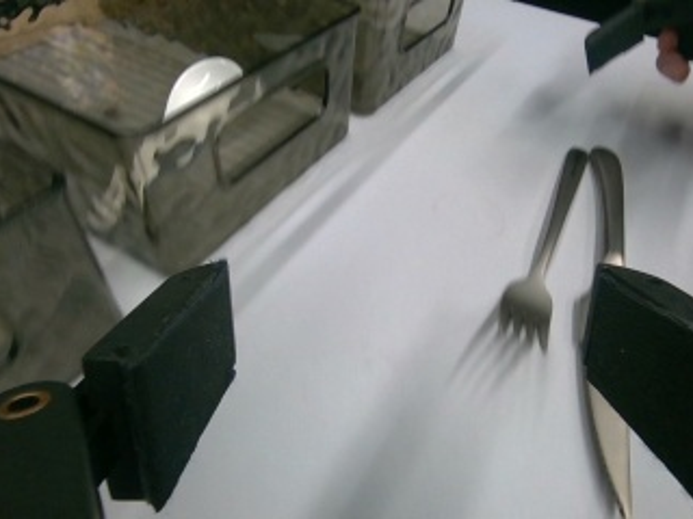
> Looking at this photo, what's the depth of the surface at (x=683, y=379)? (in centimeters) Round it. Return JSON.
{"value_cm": 7}
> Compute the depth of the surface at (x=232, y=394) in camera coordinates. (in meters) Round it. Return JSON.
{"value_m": 0.18}
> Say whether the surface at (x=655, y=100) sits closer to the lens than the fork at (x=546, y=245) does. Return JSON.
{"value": false}
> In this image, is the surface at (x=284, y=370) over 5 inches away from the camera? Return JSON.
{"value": true}
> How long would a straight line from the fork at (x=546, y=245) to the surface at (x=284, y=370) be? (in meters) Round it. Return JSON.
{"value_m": 0.15}
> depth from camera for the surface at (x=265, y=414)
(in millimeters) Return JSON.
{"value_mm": 179}
